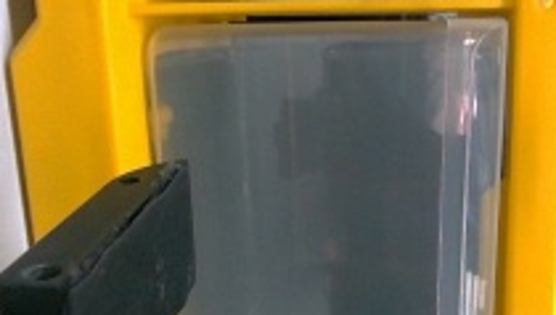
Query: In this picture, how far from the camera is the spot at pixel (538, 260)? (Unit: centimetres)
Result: Looks like 12.0 cm.
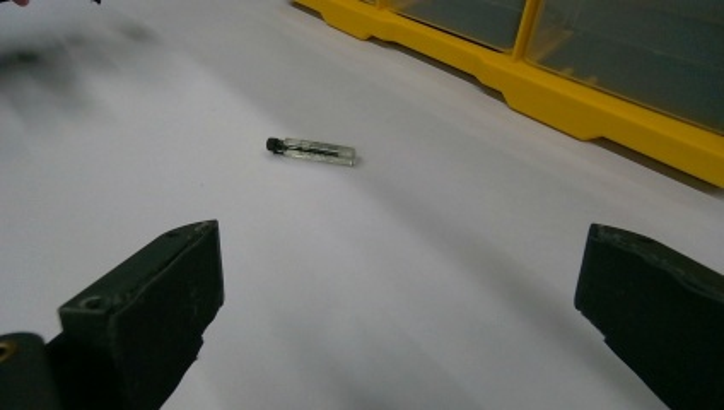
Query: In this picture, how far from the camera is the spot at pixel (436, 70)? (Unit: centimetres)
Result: Looks like 27.3 cm.
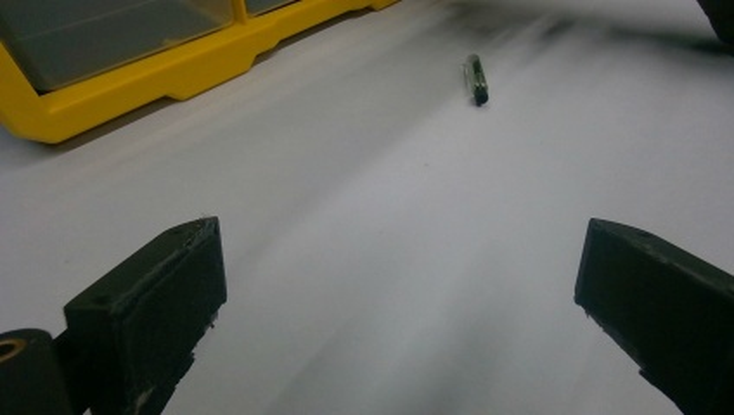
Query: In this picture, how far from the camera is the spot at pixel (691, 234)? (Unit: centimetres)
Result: Looks like 18.1 cm.
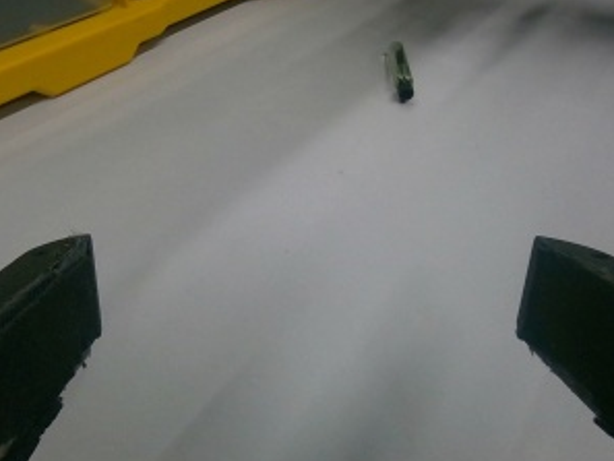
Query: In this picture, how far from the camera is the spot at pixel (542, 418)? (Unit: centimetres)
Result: Looks like 14.3 cm.
